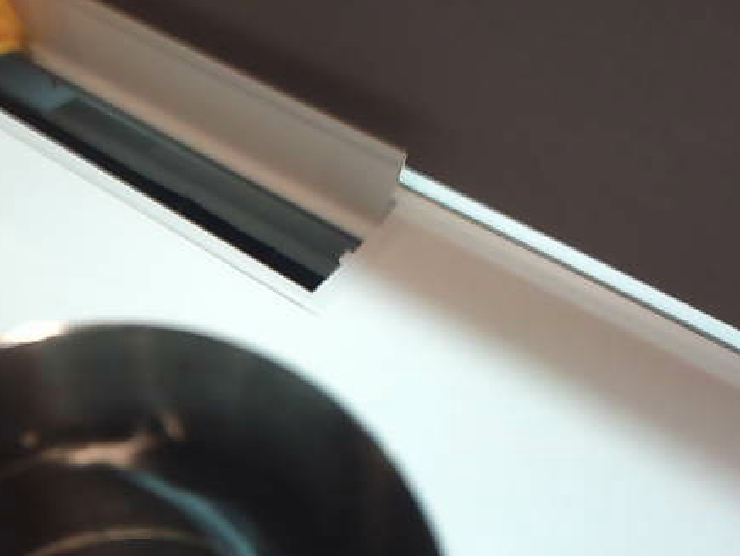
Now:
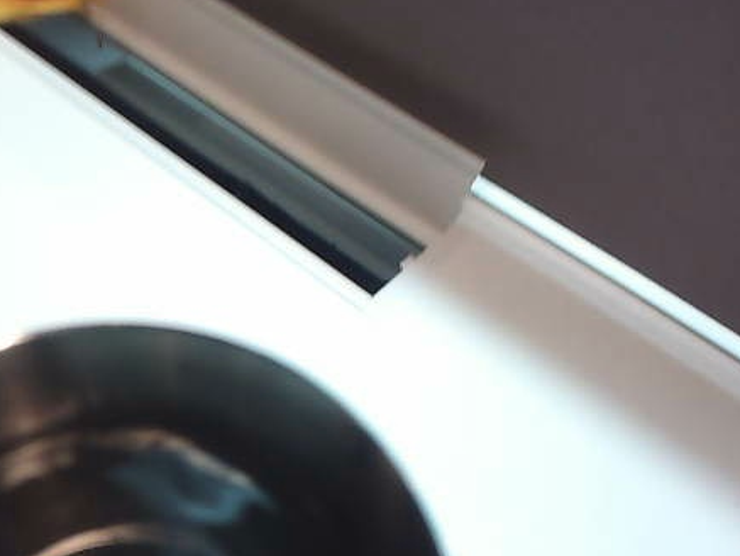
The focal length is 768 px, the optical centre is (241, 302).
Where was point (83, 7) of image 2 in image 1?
[25, 48]
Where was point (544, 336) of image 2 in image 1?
[480, 314]
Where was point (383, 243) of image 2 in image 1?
[321, 241]
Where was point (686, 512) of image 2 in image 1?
[622, 467]
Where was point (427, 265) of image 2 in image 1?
[366, 259]
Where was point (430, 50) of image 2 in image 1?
[347, 55]
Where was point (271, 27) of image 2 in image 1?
[202, 49]
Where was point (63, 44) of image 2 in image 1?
[10, 86]
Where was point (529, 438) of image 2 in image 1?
[466, 410]
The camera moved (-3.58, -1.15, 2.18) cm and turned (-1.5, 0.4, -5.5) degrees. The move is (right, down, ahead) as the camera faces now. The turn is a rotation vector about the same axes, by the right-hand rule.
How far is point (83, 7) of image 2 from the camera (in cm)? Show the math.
In image 1: (25, 48)
Lens distortion: small
Without the rotation = (25, 48) rotated by (1.5, -0.4, 5.5) degrees = (44, 5)
Shift in x = 44 − 83 = -39 px
Pixels from centre = 44 − 241 = -197 px
Depth = (focal length × move right − pixels from centre × move ahead) / shift = (768 × (-3.58) − (-197) × 2.18) / (-39) = (-2749.44 − (-429.46)) / (-39) = -2319.98 / (-39) = 59.5 cm
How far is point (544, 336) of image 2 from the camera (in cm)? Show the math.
In image 1: (480, 314)
Lens distortion: small
Without the rotation = (480, 314) rotated by (1.5, -0.4, 5.5) degrees = (473, 316)
Shift in x = 473 − 544 = -71 px
Pixels from centre = 473 − 241 = 232 px
Depth = (focal length × move right − pixels from centre × move ahead) / shift = (768 × (-3.58) − 232 × 2.18) / (-71) = (-2749.44 − 505.76) / (-71) = -3255.2 / (-71) = 45.8 cm
